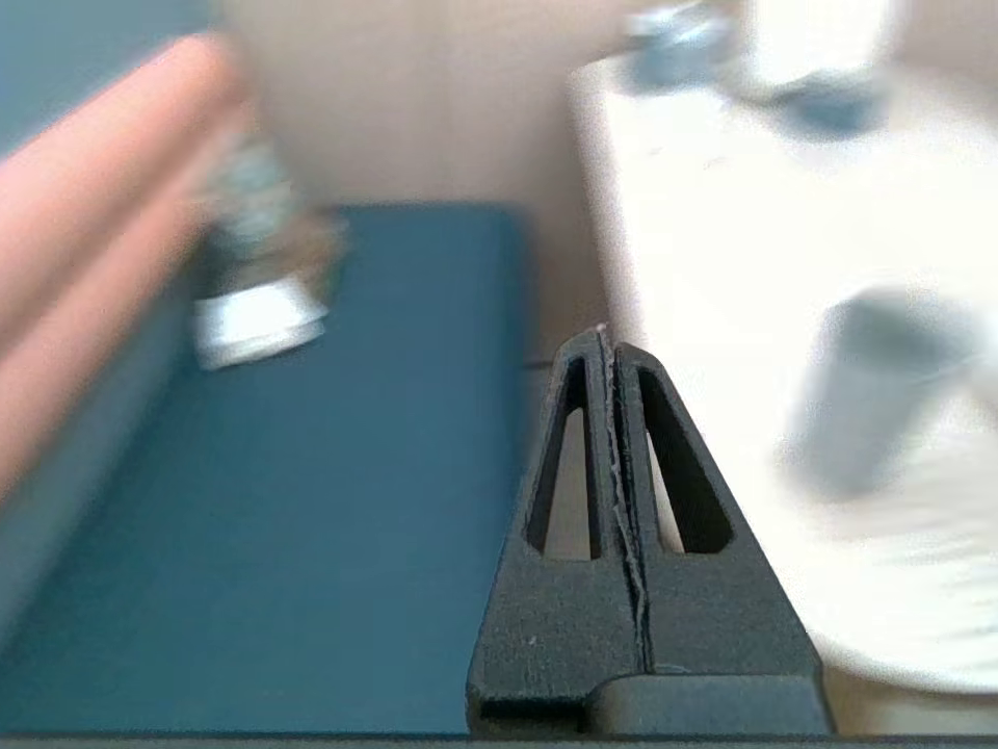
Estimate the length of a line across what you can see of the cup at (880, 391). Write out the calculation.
Physical span ≈ 7.0 cm
Edge pixels: (816, 344), (918, 419)
Apparent span = √((918 - 816)² + (419 - 344)²) = 127 px
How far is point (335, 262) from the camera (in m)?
1.088
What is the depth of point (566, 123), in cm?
135.9
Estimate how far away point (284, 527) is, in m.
0.702
